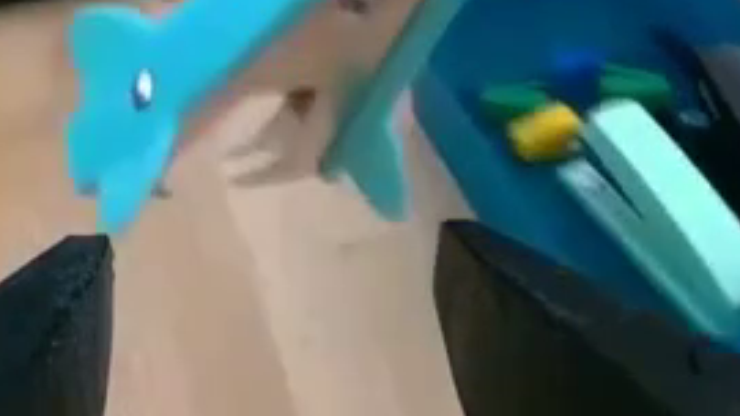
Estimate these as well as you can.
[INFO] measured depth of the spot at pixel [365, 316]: 47.0 centimetres.
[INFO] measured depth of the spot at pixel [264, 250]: 49.8 centimetres.
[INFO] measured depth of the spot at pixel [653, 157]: 47.0 centimetres.
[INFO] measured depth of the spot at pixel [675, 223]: 45.4 centimetres.
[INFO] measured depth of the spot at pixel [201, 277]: 48.5 centimetres.
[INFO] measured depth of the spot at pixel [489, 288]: 9.5 centimetres.
